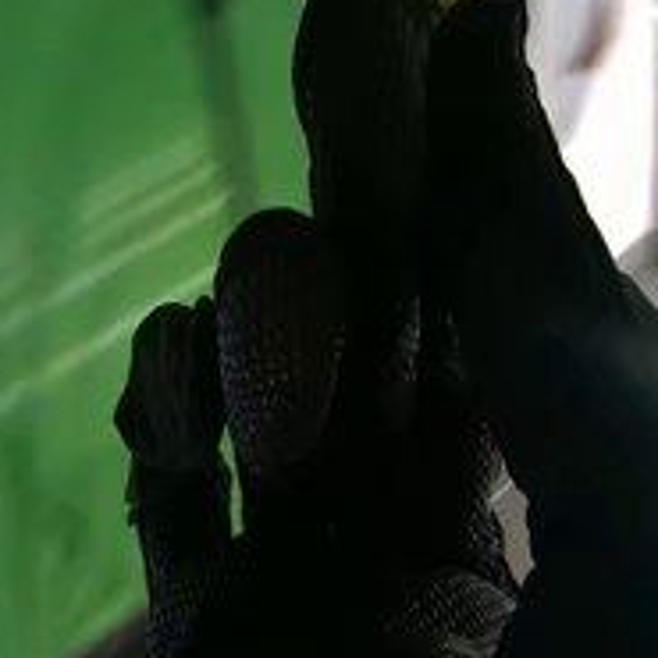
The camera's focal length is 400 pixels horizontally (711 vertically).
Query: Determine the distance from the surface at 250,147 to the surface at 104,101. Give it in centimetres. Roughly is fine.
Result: About 40 centimetres
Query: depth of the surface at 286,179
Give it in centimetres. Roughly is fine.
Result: About 126 centimetres
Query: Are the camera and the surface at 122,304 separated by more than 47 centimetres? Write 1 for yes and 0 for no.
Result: 1
